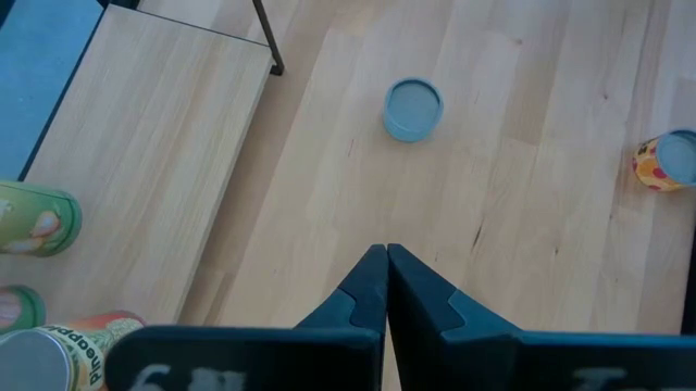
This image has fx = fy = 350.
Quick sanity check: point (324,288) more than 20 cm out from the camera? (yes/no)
yes

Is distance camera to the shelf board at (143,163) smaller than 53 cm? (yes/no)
yes

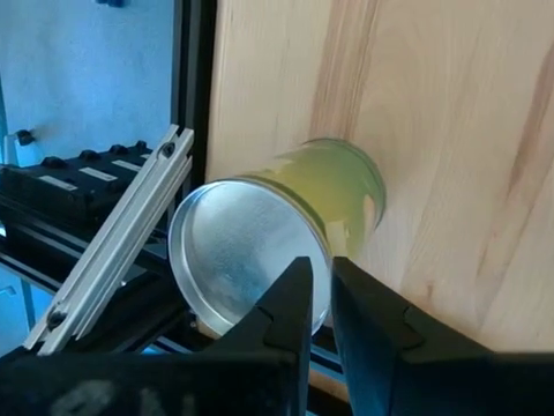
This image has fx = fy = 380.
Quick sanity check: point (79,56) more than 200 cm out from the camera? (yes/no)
no

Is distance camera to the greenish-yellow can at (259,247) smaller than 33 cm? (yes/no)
yes

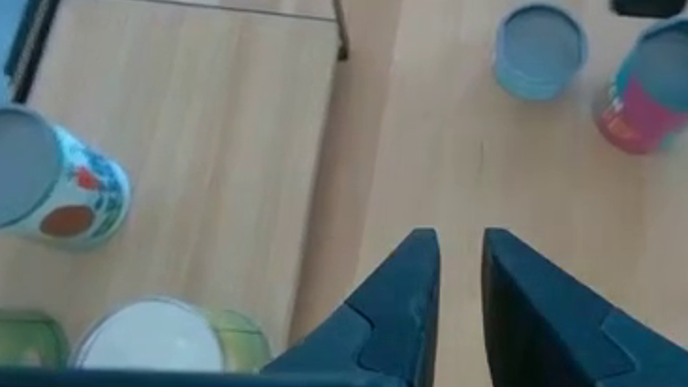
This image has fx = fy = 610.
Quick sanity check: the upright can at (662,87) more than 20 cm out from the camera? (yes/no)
yes

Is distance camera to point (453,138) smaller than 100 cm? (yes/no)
yes

